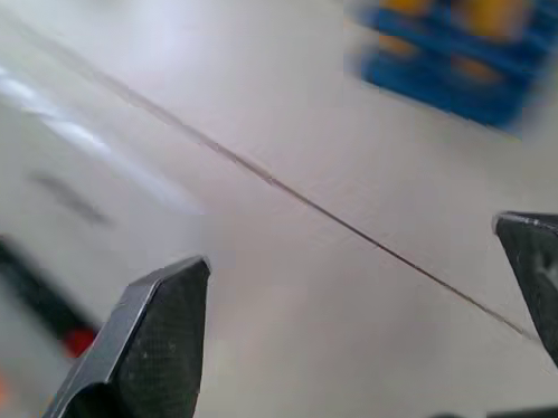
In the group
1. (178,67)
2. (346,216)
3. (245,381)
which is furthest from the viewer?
(178,67)

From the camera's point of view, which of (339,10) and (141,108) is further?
(339,10)

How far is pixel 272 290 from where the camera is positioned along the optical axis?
0.229 metres

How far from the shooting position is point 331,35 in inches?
14.35

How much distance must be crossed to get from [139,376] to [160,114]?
259 mm

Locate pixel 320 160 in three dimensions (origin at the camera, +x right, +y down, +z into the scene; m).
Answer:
(0.027, -0.031, 0.285)

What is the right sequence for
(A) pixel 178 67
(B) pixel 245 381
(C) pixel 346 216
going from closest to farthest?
(B) pixel 245 381, (C) pixel 346 216, (A) pixel 178 67

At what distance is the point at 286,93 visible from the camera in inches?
12.66

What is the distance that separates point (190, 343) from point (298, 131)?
22.6 centimetres

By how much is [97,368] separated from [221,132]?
24.4 centimetres

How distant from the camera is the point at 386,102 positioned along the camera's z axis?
320 mm

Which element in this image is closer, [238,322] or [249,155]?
[238,322]

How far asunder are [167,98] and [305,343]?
7.72 inches

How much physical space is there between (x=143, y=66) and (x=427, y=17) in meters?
0.203

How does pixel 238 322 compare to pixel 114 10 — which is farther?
pixel 114 10

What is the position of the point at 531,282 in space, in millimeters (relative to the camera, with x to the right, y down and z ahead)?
(51, 15, 85)

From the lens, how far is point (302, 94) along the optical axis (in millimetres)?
321

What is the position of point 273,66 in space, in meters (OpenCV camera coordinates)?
(-0.004, -0.107, 0.339)

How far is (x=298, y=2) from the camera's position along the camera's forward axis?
0.390 meters

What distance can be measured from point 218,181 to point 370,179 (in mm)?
94

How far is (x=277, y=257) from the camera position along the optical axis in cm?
24.1

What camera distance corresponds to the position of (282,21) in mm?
373

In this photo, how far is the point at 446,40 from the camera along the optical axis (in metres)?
0.292
